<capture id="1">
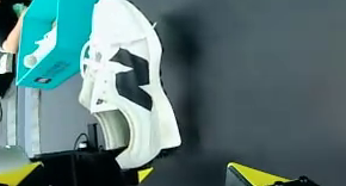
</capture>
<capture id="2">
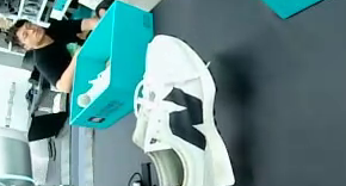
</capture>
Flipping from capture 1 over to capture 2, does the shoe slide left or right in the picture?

right

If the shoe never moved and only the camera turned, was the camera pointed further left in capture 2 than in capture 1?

yes

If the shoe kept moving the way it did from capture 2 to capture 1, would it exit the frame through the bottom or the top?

the top

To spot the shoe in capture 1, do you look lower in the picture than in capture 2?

no

